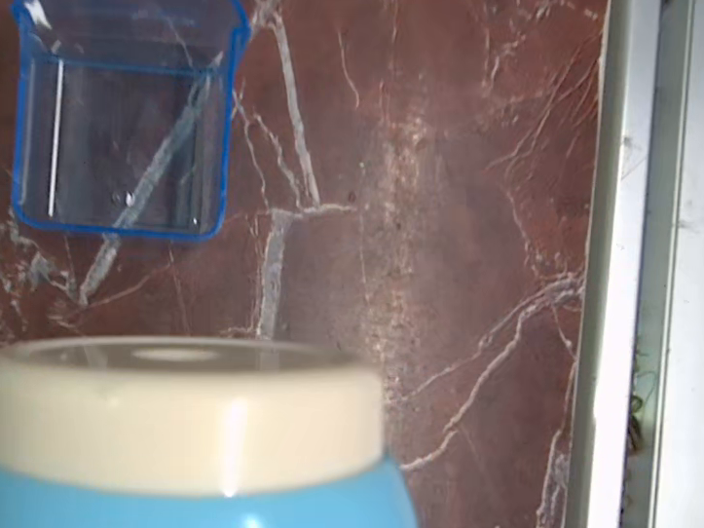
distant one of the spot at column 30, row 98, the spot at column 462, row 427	The spot at column 462, row 427.
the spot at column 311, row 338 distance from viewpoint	184 millimeters.
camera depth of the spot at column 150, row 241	173 millimeters.
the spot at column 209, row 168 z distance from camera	181 millimeters.
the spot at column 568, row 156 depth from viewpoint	216 millimeters.
